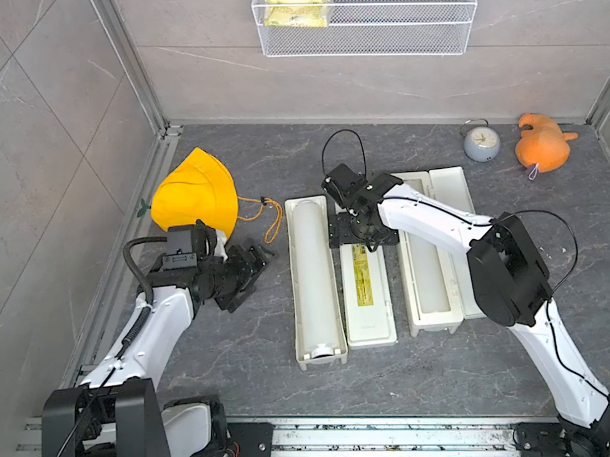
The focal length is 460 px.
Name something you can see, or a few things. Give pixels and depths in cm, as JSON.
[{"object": "small grey alarm clock", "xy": [481, 142], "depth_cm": 113.2}, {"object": "orange plush toy", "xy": [544, 145], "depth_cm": 107.7}]
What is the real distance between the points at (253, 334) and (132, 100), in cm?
66.4
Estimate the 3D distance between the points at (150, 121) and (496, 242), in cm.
98.1
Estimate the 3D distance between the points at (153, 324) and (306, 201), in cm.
49.8
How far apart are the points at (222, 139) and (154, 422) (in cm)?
84.0
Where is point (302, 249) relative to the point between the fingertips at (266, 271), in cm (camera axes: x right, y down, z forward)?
6.3, -3.2, 5.2
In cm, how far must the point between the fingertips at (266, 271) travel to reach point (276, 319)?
10.4
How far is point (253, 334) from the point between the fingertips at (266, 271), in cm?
12.5
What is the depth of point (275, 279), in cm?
94.6
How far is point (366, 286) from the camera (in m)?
0.899
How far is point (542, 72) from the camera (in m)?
1.157
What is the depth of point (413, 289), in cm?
85.4
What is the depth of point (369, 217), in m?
0.755
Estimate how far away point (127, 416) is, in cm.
41.5
